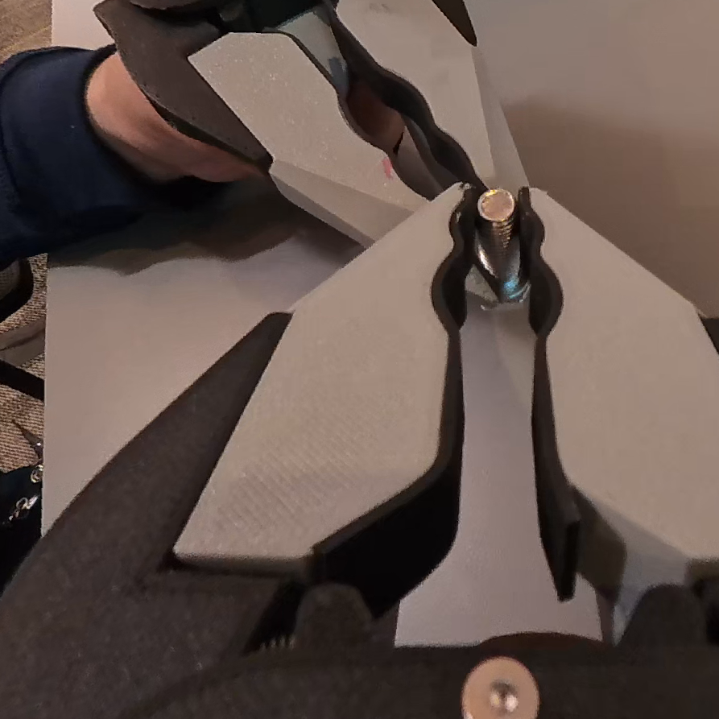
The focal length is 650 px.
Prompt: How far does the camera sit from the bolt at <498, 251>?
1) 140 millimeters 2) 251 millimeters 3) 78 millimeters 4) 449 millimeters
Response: 1

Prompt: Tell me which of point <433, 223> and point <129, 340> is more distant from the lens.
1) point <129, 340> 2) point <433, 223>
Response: 1

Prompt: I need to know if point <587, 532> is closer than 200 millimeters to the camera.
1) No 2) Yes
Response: 2

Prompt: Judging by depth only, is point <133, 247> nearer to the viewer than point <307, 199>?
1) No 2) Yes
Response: 1

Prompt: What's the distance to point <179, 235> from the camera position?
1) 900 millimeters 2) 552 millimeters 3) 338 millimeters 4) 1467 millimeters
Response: 3

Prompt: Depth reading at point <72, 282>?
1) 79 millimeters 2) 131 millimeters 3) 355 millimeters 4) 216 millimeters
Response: 3

